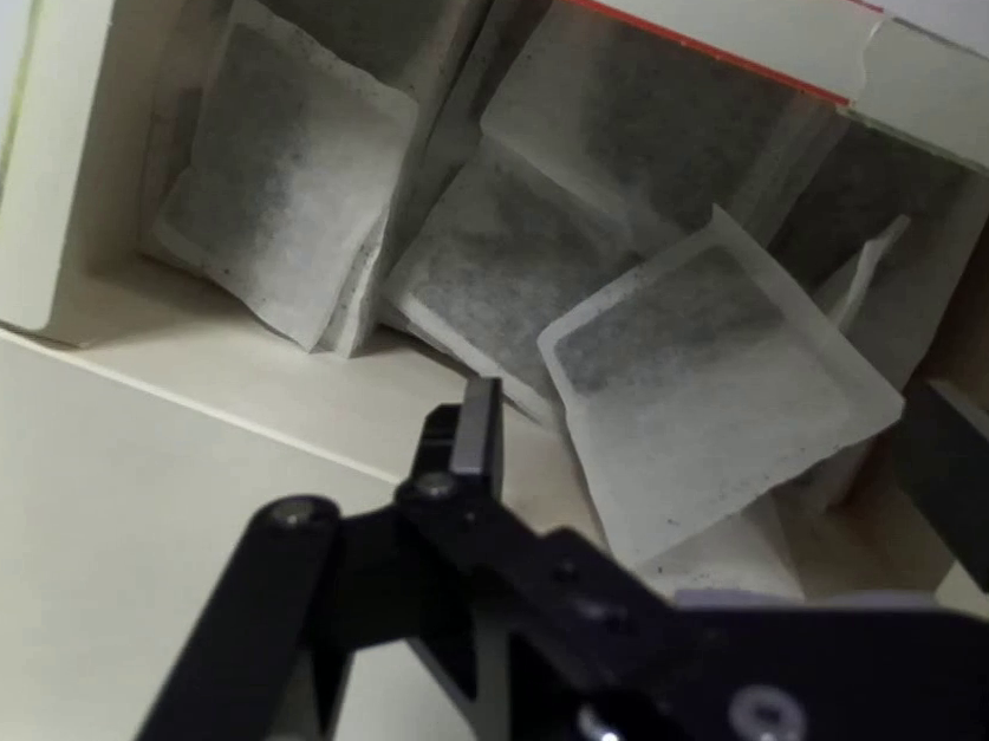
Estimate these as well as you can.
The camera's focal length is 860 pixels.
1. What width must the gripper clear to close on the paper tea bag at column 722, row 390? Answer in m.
Approximately 0.066 metres.
